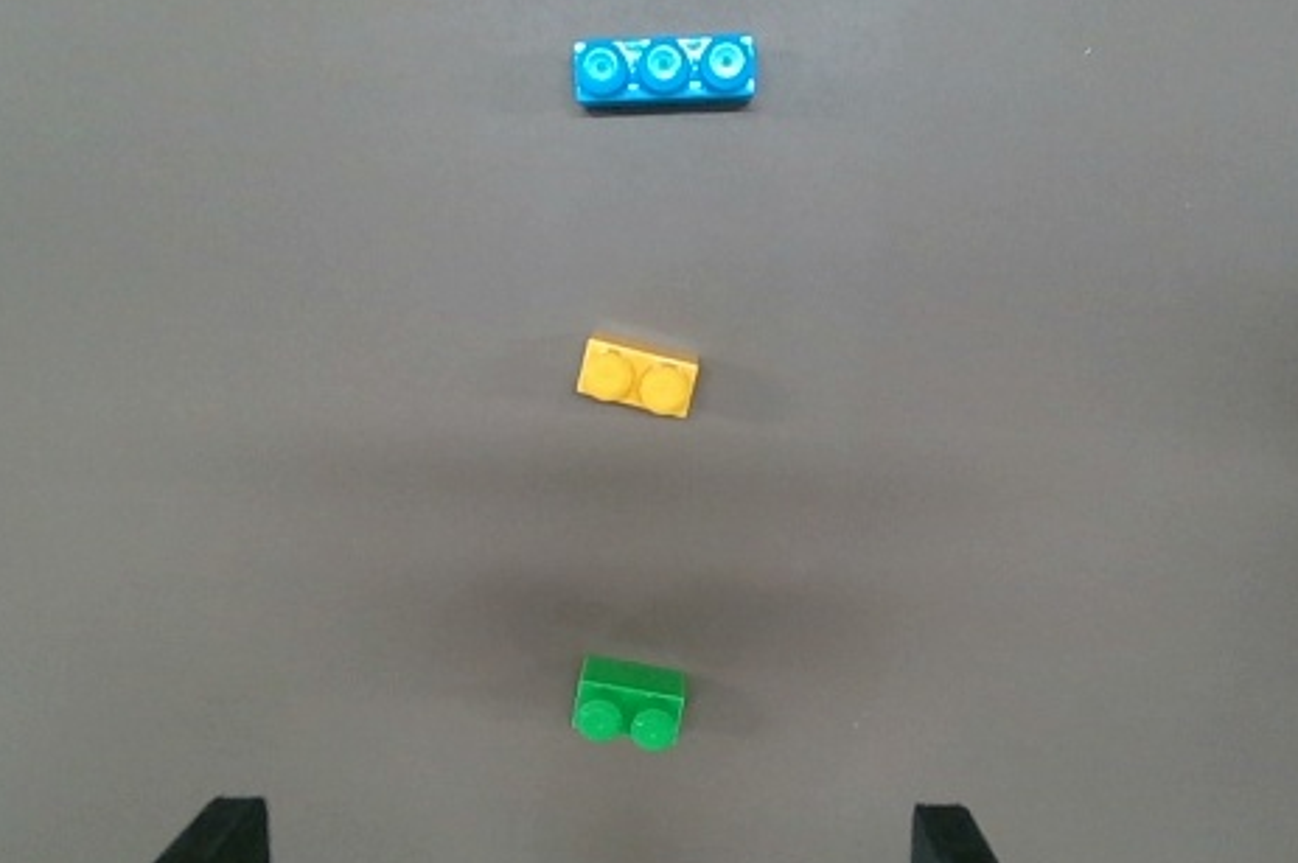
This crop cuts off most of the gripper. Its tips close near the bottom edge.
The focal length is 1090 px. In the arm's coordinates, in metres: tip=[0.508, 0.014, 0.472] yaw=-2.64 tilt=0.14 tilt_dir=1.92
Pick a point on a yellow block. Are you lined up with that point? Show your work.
Yellow block: at (620, 374)
Spot straight below the gripper: (664, 335)
Offset right in the image ~ -0.023 m
Offset up in the image ~ -0.015 m
Image right, in the arm's axes = (cos(yaw), sin(yaw)) = (cos(-2.64), sin(-2.64)) = (-0.877, -0.481)
Image up, in the arm's axes = (-sin(yaw), cos(yaw)) = (0.481, -0.877)
Move = offset right * image right + offset up * image up = -0.023 * (-0.877, -0.481) + (-0.015) * (0.481, -0.877) = (0.013, 0.024) m
Target = tip + move = (0.508, 0.014) + (0.013, 0.024) = (0.521, 0.038) m
Length of the move = sqrt(0.013**2 + 0.024**2) = 0.027 m
Lined up (within 0.02 m)? 0.027 >= 0.02, so no
